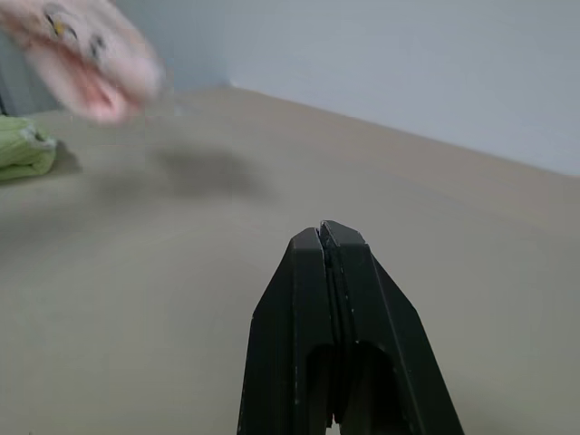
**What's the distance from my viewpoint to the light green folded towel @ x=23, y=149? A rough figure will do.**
41 cm

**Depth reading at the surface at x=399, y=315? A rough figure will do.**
6 cm

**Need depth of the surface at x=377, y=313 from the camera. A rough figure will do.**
6 cm

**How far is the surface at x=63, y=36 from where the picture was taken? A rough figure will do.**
25 cm

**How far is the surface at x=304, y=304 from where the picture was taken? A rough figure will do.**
6 cm

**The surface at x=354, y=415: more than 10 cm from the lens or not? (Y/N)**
N

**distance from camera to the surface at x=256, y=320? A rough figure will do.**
6 cm

